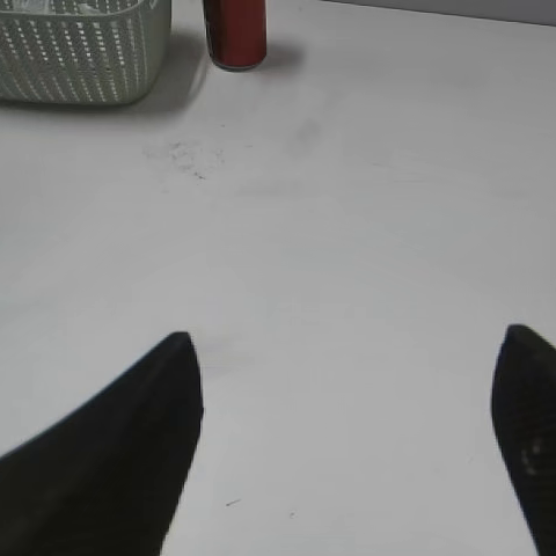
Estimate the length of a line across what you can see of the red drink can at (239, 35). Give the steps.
Real size ≈ 5.3 cm
Edge pixels: (206, 35), (265, 35)
Size in pixels = 265 - 206 = 59 px
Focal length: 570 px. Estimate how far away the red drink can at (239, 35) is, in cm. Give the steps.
Depth = focal length · real size / size in pixels = 570 · 5.3 / 59 = 51.2 cm
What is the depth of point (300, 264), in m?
0.395
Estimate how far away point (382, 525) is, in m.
0.292
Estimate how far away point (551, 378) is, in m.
0.096
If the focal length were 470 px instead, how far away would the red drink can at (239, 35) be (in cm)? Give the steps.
Depth = focal length · real size / size in pixels = 470 · 5.3 / 59 = 42.2 cm
